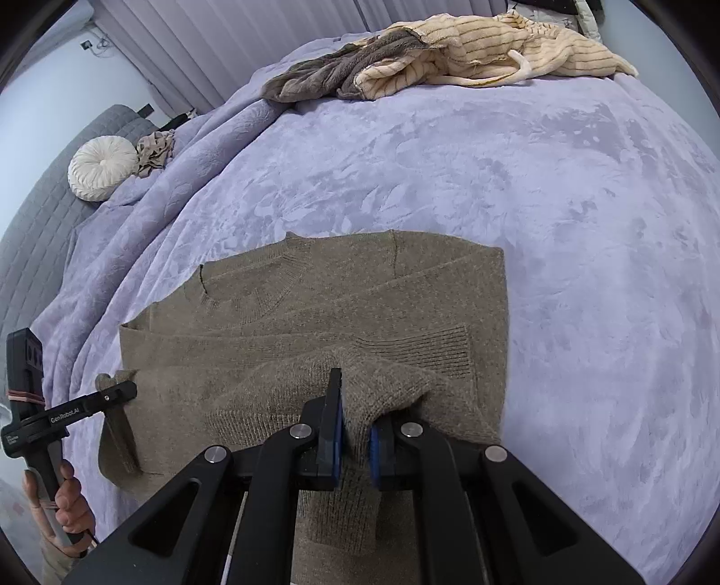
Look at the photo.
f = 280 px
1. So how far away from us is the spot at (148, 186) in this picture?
The camera depth at the spot at (148, 186) is 71.9 cm.
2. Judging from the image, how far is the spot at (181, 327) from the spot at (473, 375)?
The estimated distance from the spot at (473, 375) to the spot at (181, 327) is 29.6 cm.
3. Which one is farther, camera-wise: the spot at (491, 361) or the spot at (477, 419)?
Between the spot at (491, 361) and the spot at (477, 419), the greater distance from the camera belongs to the spot at (491, 361).
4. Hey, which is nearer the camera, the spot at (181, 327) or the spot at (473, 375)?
Looking at the spot at (181, 327) and the spot at (473, 375), what sits nearer the lens is the spot at (473, 375).
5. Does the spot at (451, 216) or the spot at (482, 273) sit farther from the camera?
As for the spot at (451, 216) and the spot at (482, 273), the farther away is the spot at (451, 216).
